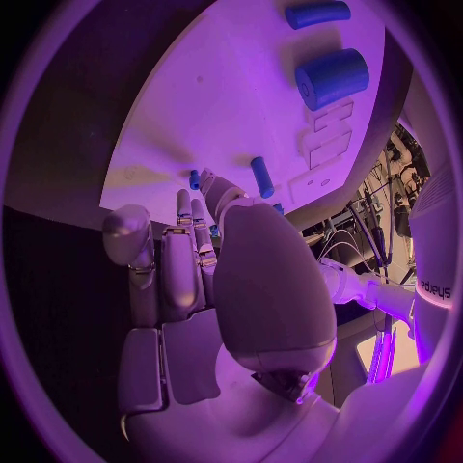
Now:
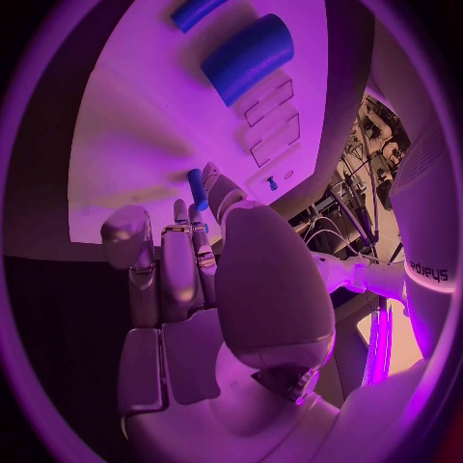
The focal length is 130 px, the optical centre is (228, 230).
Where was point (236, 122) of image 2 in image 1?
[302, 124]
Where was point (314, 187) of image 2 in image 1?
[339, 199]
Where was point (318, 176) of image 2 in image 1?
[345, 189]
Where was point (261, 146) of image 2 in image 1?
[318, 151]
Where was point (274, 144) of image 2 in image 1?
[326, 152]
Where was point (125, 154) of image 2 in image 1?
[197, 121]
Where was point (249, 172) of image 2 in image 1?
[295, 172]
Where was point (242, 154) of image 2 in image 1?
[296, 154]
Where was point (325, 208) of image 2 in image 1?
[340, 223]
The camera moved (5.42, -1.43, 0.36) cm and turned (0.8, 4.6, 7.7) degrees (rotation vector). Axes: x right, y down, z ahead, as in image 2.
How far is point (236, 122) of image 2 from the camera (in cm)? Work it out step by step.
In image 1: (302, 124)
Lens distortion: too large to triangulate
Depth ≈ 12.2 cm
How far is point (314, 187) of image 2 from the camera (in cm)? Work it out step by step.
In image 1: (339, 199)
Lens distortion: too large to triangulate
Depth ≈ 42.2 cm
